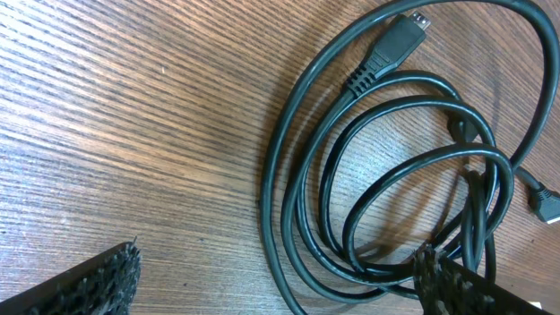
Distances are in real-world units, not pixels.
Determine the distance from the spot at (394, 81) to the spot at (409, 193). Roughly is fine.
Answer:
7 centimetres
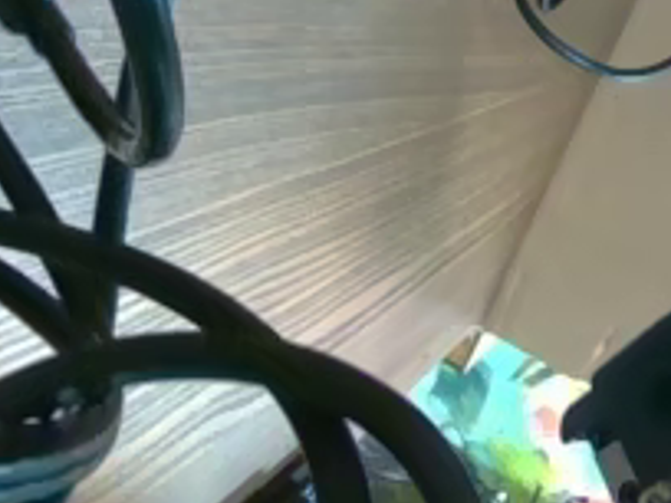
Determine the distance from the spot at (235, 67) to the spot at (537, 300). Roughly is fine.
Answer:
67 centimetres
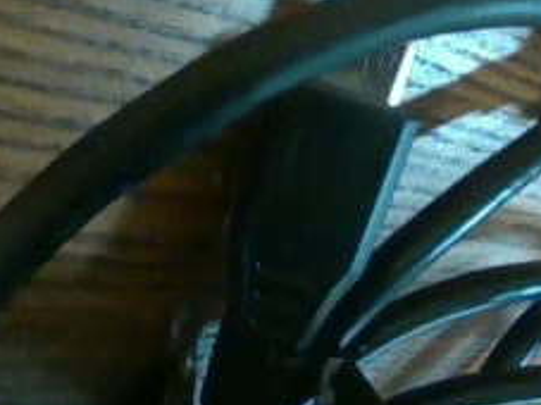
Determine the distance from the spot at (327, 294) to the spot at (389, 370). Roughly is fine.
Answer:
4 centimetres
